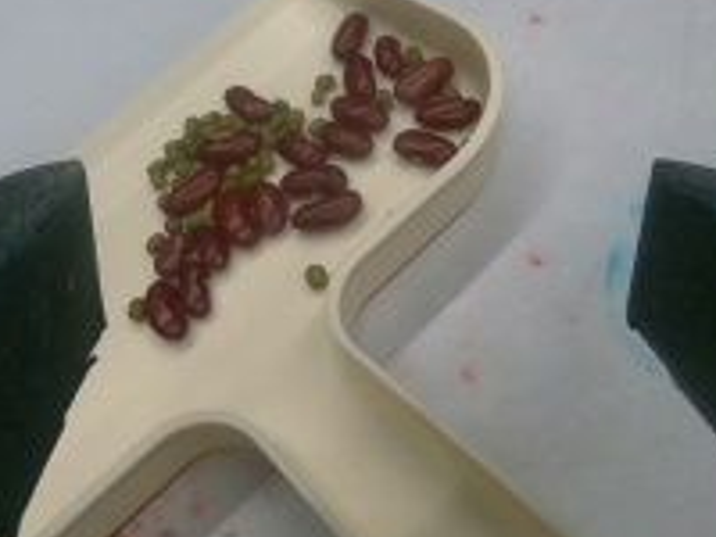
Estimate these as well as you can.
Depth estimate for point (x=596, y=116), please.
The depth is 178 mm.
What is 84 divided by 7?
84 divided by 7 is 12.
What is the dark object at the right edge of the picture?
It looks like one of the gripper's fingers.
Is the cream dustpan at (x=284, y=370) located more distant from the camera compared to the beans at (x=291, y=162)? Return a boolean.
False
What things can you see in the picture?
There are dark red beans and small green beans in a cream-coloured tray or pan, on a pale surface with red and blue marks, with two dark gripper fingers at the sides.
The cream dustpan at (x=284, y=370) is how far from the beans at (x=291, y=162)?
That's roughly 54 mm.
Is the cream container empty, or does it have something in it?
It has something in it
